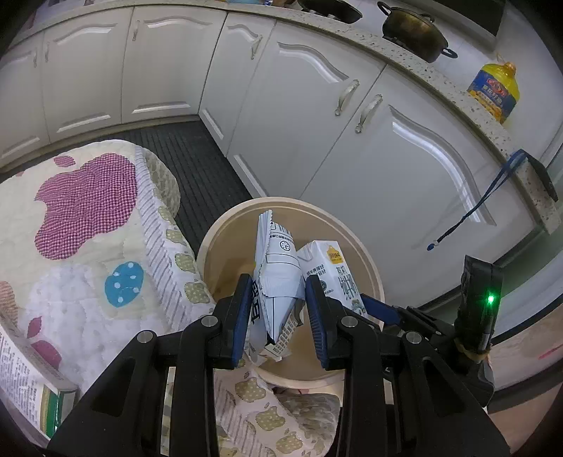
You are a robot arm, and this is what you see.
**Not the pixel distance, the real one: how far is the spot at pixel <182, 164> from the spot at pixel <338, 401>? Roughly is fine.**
That's roughly 102 centimeters.

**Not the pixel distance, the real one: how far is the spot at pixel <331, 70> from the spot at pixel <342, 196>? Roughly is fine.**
That's roughly 33 centimeters.

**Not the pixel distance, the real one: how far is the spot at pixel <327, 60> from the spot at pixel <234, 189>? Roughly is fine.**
That's roughly 64 centimeters.

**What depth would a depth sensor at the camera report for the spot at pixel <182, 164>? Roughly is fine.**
Depth: 91 centimeters.

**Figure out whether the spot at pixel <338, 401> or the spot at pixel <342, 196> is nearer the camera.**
The spot at pixel <338, 401>, it seems.

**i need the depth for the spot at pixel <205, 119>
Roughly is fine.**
The spot at pixel <205, 119> sits about 104 centimeters away.

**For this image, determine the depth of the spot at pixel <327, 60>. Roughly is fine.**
It's about 42 centimeters away.

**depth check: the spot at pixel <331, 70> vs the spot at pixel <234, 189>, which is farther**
The spot at pixel <234, 189> is deeper.

